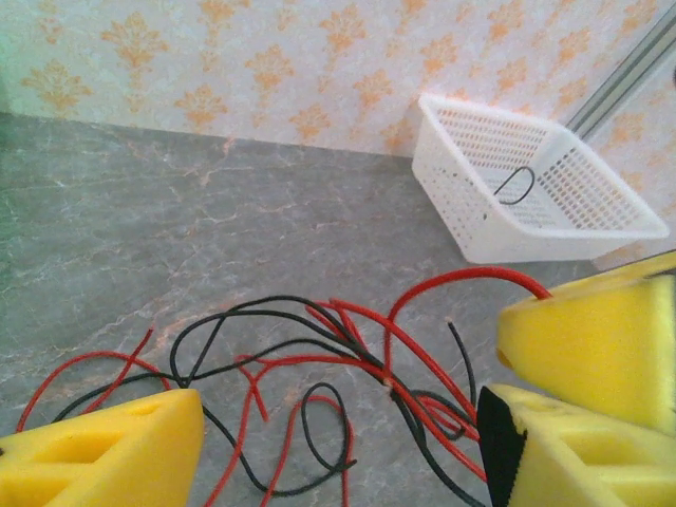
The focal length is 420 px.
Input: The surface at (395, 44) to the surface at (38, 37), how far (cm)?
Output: 37.7 cm
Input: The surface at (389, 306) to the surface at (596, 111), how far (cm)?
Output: 54.5 cm
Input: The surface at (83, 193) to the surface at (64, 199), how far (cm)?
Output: 1.7 cm
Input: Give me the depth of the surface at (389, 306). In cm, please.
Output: 44.2 cm
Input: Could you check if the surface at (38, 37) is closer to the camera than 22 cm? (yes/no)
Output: no
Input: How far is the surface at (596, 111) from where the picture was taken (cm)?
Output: 69.2 cm
